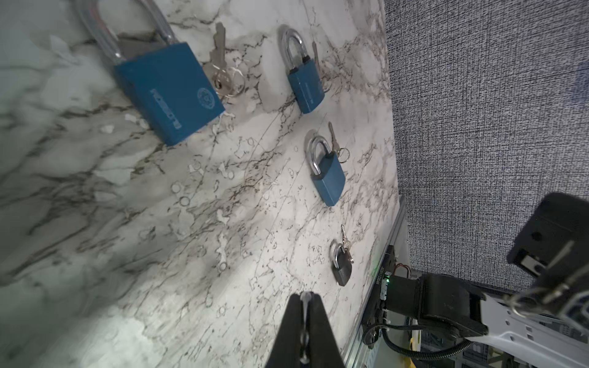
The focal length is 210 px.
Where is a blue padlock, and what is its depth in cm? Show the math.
Position in the image: (328, 177)
Endpoints: (313, 138), (337, 200)
Apparent size = √((337 − 313)² + (200 − 138)²) = 66 px
Actual size ≈ 7.1 cm
Depth = focal length × actual size / apparent size = 210 × 7.1 / 66 = 22.6 cm
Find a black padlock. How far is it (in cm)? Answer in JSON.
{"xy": [342, 257], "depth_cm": 26.1}
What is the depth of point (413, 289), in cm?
36.5
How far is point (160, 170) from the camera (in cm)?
10.5
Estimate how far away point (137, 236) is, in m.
0.10
